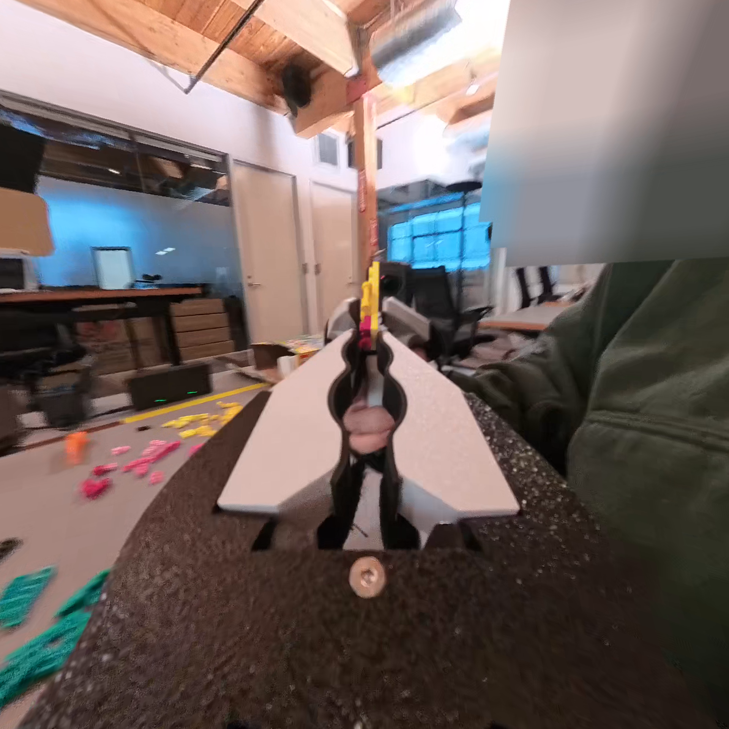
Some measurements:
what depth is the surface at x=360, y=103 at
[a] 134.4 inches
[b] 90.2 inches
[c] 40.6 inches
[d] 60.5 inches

[a] 134.4 inches

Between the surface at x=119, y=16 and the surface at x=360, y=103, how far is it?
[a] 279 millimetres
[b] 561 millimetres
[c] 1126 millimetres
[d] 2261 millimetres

[d] 2261 millimetres

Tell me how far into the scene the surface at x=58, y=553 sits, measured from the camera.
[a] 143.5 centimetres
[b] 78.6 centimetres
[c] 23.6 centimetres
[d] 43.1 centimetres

[c] 23.6 centimetres

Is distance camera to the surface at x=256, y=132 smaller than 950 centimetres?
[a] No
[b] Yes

[b] Yes

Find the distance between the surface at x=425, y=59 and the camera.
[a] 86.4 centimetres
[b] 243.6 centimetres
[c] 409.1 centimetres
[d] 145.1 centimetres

[b] 243.6 centimetres

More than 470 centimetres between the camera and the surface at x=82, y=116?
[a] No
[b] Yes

[a] No

